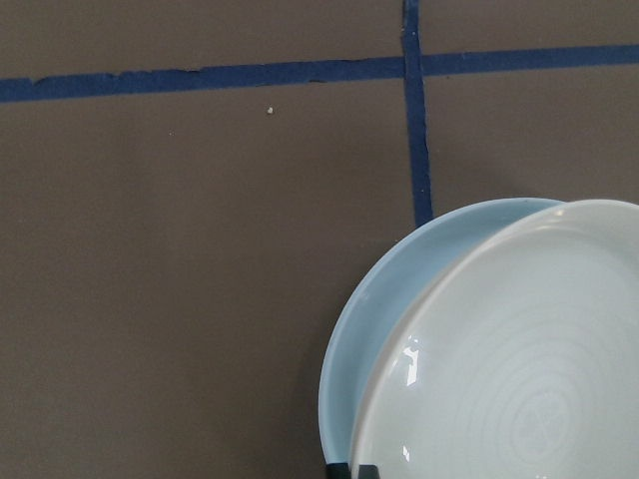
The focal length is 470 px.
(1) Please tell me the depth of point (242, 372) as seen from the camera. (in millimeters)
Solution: Looks like 229 mm.
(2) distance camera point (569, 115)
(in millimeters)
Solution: Its depth is about 243 mm.
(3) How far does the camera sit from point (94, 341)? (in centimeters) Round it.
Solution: That's 22 cm.
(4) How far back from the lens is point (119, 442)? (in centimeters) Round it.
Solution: It's 22 cm away.
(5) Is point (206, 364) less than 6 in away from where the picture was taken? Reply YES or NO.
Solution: NO
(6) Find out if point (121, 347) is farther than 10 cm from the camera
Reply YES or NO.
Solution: YES
